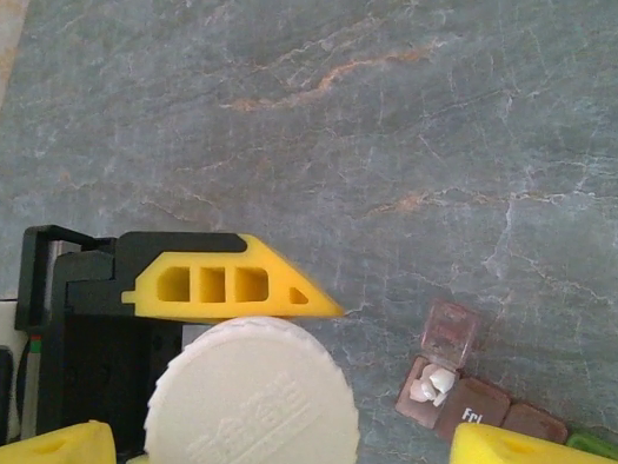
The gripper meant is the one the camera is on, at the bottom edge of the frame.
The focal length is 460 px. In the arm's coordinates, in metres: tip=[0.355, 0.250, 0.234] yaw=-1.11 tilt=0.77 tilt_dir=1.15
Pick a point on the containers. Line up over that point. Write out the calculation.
Containers: at (489, 405)
Spot straight below the gripper: (283, 444)
Gap right in the picture ≈ 0.010 m
Gap up in the picture ≈ -0.020 m (measured in the arm's xy plane; from this camera angle, the point appears above the landing spot)
Picture right, in the arm's axes = (cos(yaw), sin(yaw)) = (cos(-1.11), sin(-1.11)) = (0.445, -0.896)
Picture up, in the arm's axes = (-sin(yaw), cos(yaw)) = (0.896, 0.445)
Move = gap right × picture right + gap up × picture up = 0.010 × (0.445, -0.896) + (-0.020) × (0.896, 0.445) = (-0.013, -0.018) m
Goal = tip + move = (0.355, 0.250) + (-0.013, -0.018) = (0.342, 0.232) m
Distance to move = √((-0.013)² + (-0.018)²) = 0.022 m
Lined up before moving (within 0.02 m)? 0.022 ≥ 0.02, so no
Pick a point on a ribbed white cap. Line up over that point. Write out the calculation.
Ribbed white cap: at (254, 429)
Spot straight below the gripper: (283, 444)
Gap right in the picture ≈ -0.001 m
Gap up in the picture ≈ 0.005 m
Picture right, in the arm's axes = (cos(yaw), sin(yaw)) = (cos(-1.11), sin(-1.11)) = (0.445, -0.896)
Picture up, in the arm's axes = (-sin(yaw), cos(yaw)) = (0.896, 0.445)
Move = gap right × picture right + gap up × picture up = -0.001 × (0.445, -0.896) + 0.005 × (0.896, 0.445) = (0.004, 0.003) m
Goal = tip + move = (0.355, 0.250) + (0.004, 0.003) = (0.359, 0.253) m
Distance to move = √(0.004² + 0.003²) = 0.005 m
Lined up before moving (within 0.02 m)? 0.005 < 0.02, so yes
